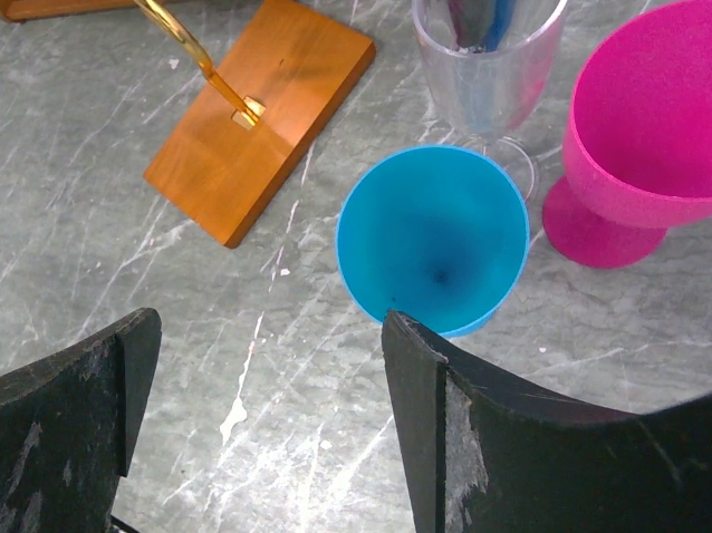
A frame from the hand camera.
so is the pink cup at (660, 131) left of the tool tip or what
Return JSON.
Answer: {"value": false}
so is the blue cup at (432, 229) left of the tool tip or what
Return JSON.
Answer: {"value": false}
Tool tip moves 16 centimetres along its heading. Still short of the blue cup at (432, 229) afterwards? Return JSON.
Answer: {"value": false}
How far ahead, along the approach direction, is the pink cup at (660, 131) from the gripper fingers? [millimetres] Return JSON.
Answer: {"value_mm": 128}
